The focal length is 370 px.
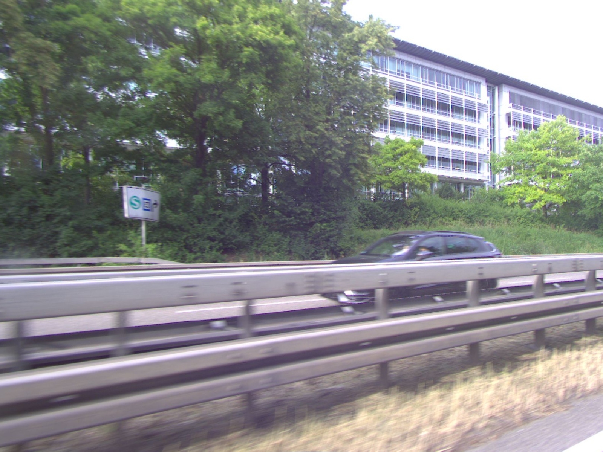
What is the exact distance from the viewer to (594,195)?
33.0 metres

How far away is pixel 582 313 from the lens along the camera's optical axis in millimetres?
4454

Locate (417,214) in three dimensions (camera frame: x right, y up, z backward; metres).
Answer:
(10.02, 0.93, -31.71)

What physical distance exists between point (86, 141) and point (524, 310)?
14.0 metres

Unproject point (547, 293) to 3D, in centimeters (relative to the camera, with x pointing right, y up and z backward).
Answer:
(312, -83, -459)

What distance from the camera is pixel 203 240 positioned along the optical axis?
52.5 feet

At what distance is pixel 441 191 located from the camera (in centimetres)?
3884

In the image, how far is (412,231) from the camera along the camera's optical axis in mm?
23317

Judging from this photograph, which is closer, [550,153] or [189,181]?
[189,181]

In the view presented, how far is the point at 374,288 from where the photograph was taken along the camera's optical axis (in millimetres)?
3442

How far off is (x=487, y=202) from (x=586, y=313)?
34.5 meters

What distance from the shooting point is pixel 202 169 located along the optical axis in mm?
15621

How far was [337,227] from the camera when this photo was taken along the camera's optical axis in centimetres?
1922

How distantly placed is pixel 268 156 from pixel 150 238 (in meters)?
6.03

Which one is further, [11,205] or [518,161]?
[518,161]

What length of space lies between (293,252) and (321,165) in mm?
4303

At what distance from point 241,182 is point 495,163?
3519 cm

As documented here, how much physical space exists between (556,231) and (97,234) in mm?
33544

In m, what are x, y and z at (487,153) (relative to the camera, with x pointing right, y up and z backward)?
(26.22, 9.81, -51.47)

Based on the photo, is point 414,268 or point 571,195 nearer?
point 414,268

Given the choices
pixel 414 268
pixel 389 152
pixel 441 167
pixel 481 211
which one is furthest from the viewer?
pixel 441 167

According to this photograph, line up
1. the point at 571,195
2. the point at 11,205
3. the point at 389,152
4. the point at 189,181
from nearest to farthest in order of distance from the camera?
the point at 11,205
the point at 189,181
the point at 389,152
the point at 571,195

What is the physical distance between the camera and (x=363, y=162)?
58.5ft
